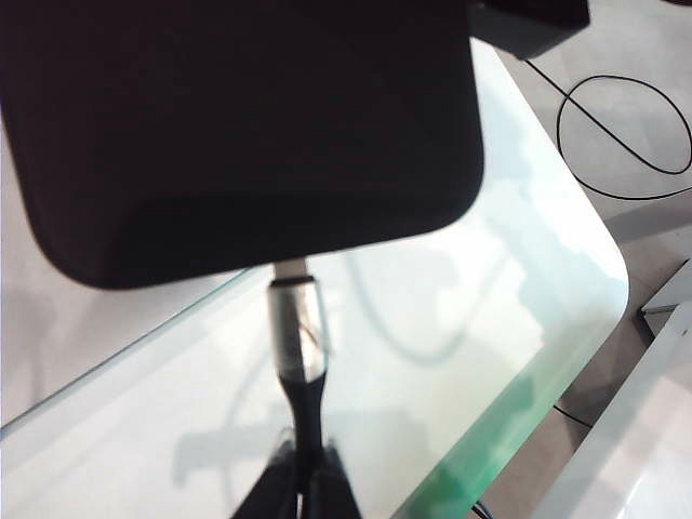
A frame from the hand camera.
I need the actual distance from the spot at (549, 186) to the phone located at (239, 130), not the on-screen one. Reply in plain English.
Answer:
Close to 0.358 m.
Verify: the phone located at (239, 130) has smaller depth from the camera than the spot at (630, 142).
Answer:
yes
0.1 m — is the spot at (145, 247) closer than that to the camera?
Answer:
yes
Which one is closer to the lens, the spot at (476, 429) or the spot at (581, 162), in this image? Reply in plain English.
Answer:
The spot at (476, 429) is in front.
